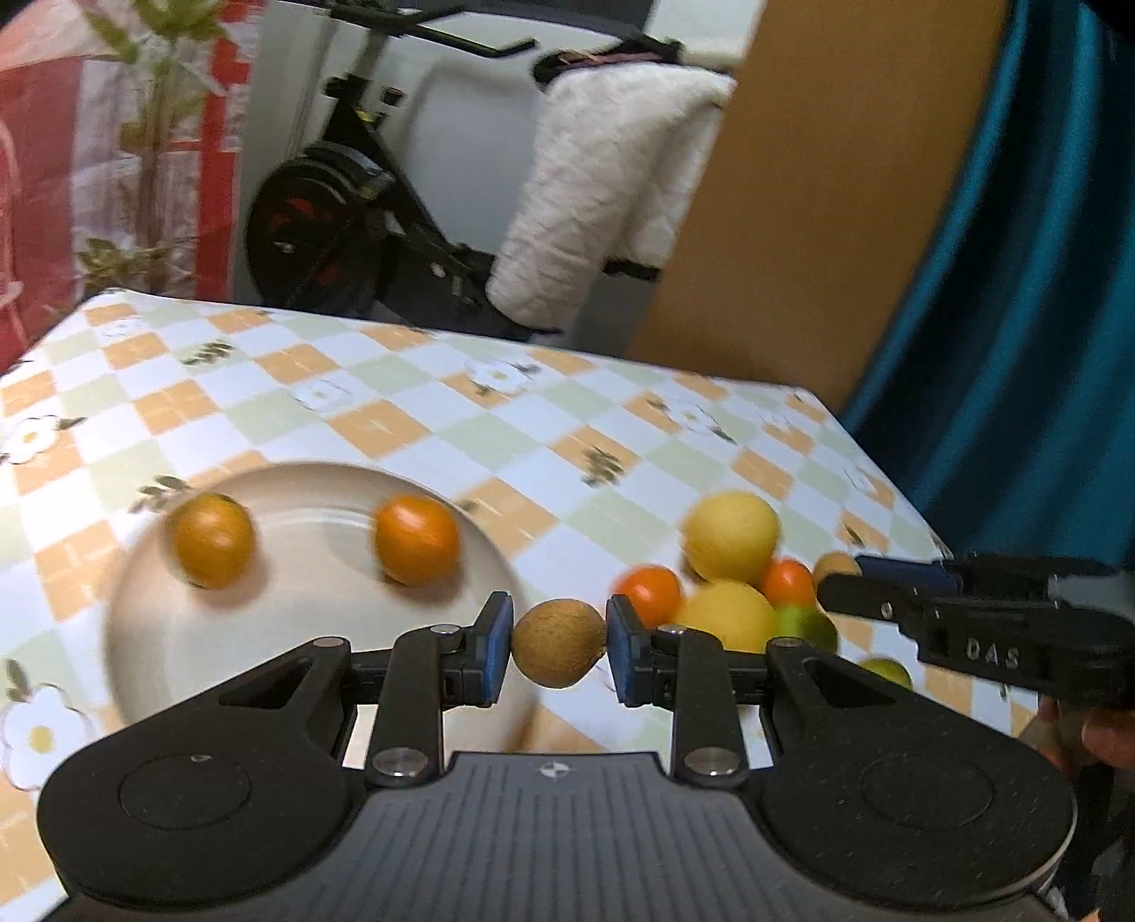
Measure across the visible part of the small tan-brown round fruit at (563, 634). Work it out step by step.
Real size ~ 2.5 cm
Endpoints: (527, 676), (588, 605)
Size in pixels = sqrt((588 - 527)**2 + (676 - 605)**2) = 94 px
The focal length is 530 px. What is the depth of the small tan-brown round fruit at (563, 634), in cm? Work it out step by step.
Distance = focal length * real size / size in pixels = 530 * 2.5 / 94 = 14.1 cm
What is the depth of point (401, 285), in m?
1.144
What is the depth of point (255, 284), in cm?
120.6
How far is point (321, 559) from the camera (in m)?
0.249
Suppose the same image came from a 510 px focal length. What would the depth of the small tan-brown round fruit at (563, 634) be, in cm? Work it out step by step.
Distance = focal length * real size / size in pixels = 510 * 2.5 / 94 = 13.6 cm
